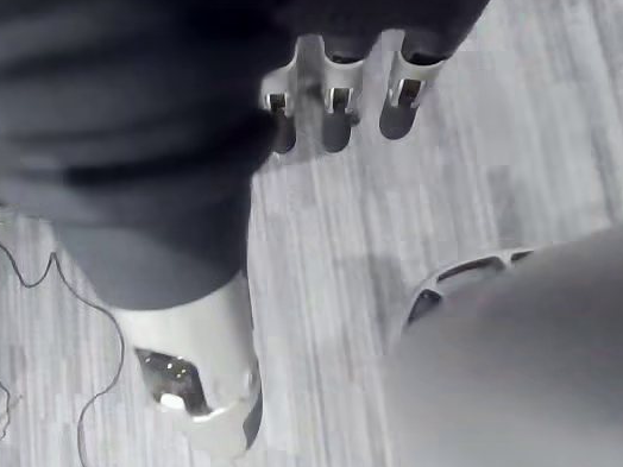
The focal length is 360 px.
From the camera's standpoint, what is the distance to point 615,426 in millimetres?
132

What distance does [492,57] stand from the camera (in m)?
0.62

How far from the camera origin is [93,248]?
0.167 feet

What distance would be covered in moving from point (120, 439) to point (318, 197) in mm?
801

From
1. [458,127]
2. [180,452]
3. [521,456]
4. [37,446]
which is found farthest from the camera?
[37,446]

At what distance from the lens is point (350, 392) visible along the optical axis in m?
0.66

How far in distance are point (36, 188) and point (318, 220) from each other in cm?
67.2

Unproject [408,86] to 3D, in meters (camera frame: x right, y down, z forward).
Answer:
(0.030, -0.047, 0.117)

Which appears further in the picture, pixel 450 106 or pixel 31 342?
pixel 31 342

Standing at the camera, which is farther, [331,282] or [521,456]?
[331,282]

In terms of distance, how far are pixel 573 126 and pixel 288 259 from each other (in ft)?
1.67

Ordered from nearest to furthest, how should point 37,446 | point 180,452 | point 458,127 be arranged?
1. point 458,127
2. point 180,452
3. point 37,446

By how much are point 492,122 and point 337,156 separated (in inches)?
10.34

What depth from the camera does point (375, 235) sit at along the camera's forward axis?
0.66 m

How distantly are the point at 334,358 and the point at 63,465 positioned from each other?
919 mm

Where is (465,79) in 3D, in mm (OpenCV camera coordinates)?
(258, -261, 633)

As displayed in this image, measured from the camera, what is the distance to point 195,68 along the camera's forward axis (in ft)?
0.14

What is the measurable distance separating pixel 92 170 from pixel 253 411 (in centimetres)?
5.4

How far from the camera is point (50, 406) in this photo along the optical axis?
1.01 meters

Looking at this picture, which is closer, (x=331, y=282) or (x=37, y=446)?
(x=331, y=282)

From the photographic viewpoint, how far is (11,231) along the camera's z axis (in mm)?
1209

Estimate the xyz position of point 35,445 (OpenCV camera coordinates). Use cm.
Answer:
(-85.7, 65.9, 102.8)

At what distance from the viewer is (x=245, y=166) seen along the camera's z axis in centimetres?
5.3
